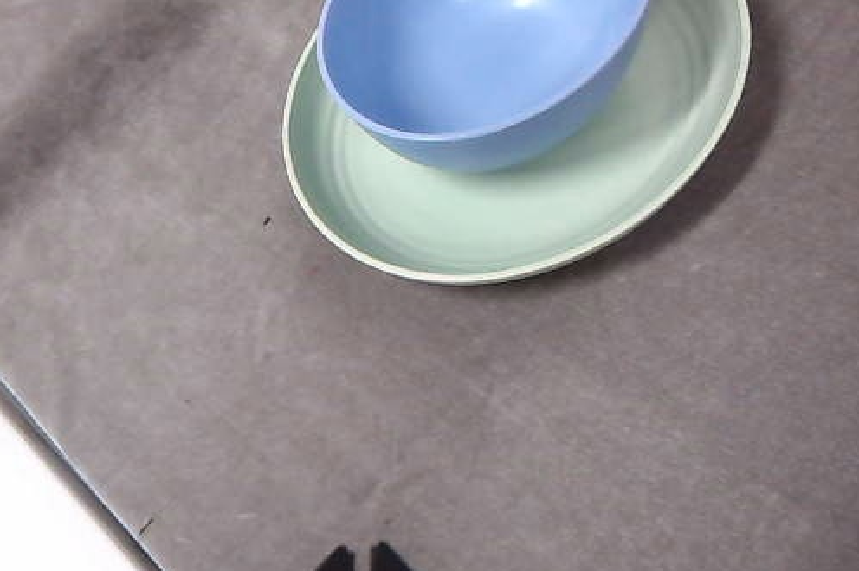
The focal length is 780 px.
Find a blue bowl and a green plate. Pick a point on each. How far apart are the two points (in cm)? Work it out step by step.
Blue bowl: pixel (470, 70), depth: about 36.5 cm
Green plate: pixel (404, 217), depth: about 35.6 cm
Difference across the image: about 7.7 cm
Depth difference = 36.5 - 35.6 = 0.9 cm
Straight-line distance = sqrt(difference across the image^2 + depth difference^2) = sqrt(7.7^2 + 0.9^2) = 7.8 cm
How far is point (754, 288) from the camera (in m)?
0.291
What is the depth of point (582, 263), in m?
0.320
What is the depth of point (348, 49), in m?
0.345
